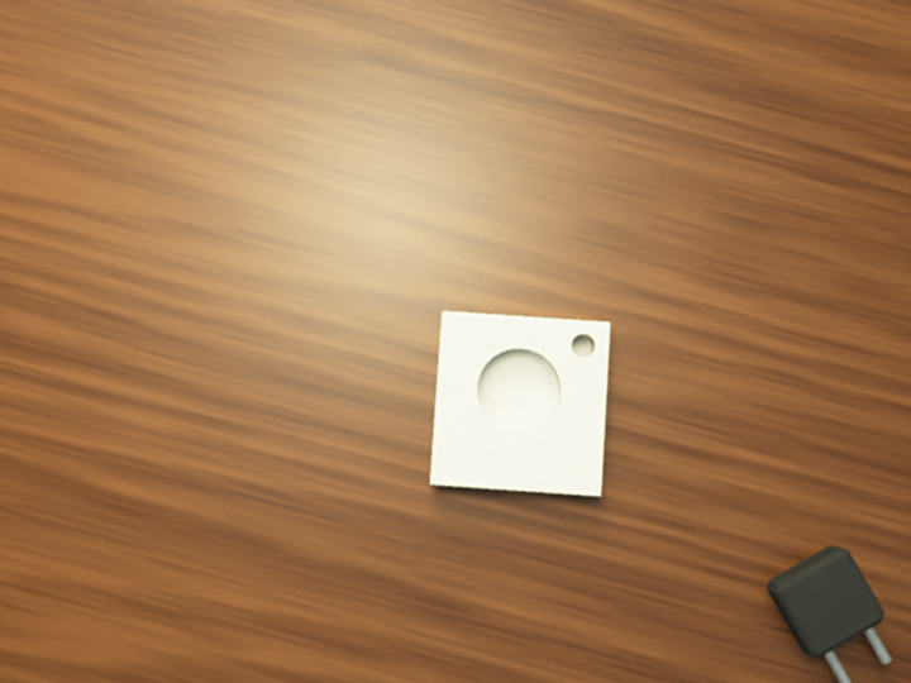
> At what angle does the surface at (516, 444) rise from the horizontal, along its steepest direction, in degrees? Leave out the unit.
0
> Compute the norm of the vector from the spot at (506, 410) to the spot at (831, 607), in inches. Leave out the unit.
6
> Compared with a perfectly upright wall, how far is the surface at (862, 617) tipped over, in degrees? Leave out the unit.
90
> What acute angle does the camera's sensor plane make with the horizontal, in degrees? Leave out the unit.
5
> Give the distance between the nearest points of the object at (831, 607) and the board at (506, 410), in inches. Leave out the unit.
3
